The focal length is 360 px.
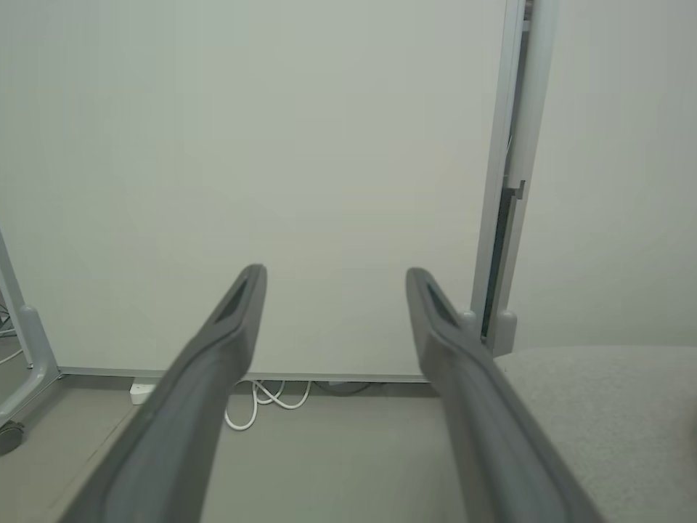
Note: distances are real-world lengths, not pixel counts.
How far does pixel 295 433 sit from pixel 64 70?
2.629ft

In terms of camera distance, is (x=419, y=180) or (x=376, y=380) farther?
(x=376, y=380)

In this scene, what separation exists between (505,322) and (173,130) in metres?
0.722

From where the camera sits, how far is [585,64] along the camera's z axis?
54.7cm

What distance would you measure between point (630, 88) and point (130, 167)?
86.0 centimetres

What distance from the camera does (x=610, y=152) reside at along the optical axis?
0.595 meters

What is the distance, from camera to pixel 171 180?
2.089ft

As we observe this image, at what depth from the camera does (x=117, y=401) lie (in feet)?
2.664

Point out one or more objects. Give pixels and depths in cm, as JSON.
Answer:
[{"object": "grey seat", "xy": [602, 407], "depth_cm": 32.4}]

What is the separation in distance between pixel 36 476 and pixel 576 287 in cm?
109.7

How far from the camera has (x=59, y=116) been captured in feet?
1.968

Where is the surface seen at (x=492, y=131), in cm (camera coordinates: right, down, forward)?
(23.9, -21.7, 59.2)

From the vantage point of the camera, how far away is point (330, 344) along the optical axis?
75.7 cm

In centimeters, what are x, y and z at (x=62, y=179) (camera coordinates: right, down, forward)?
(-54.5, -15.6, 64.1)

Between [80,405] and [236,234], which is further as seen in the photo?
[80,405]

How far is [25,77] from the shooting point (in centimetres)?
57.7

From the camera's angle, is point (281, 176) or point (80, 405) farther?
point (80, 405)

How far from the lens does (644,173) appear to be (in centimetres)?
60.3
